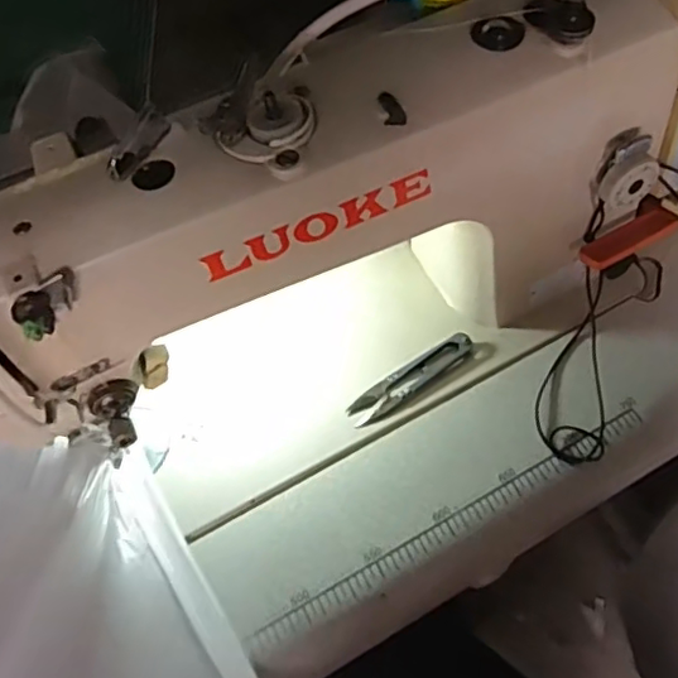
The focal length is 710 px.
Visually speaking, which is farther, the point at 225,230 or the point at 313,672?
the point at 313,672

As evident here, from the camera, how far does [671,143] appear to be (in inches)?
16.95

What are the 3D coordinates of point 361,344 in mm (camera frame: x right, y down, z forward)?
(21, 2, 548)

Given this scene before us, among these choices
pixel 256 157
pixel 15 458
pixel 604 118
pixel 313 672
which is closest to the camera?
pixel 256 157

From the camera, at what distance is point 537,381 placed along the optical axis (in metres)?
0.508

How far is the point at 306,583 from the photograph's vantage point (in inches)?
18.48

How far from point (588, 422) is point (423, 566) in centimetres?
14.8

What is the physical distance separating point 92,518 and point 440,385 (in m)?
0.247

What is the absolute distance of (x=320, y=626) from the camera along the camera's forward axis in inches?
17.99

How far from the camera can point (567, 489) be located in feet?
1.557

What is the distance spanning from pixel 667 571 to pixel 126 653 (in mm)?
493

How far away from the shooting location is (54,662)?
1.453ft

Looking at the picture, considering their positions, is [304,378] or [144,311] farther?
[304,378]

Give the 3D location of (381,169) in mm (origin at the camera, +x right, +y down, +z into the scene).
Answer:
(24, -89, 365)

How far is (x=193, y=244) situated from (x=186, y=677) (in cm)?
25.5

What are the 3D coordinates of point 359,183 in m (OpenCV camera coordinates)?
(0.012, -0.082, 0.366)

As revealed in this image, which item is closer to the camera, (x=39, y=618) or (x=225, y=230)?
(x=225, y=230)

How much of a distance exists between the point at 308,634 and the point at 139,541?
12.7cm

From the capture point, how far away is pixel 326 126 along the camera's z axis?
363 mm

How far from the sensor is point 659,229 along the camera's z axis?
471 mm

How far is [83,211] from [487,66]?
22.2 centimetres

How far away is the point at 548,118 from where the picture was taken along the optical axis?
385mm

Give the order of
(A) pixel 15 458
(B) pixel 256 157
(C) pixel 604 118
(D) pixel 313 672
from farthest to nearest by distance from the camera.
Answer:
(A) pixel 15 458, (D) pixel 313 672, (C) pixel 604 118, (B) pixel 256 157
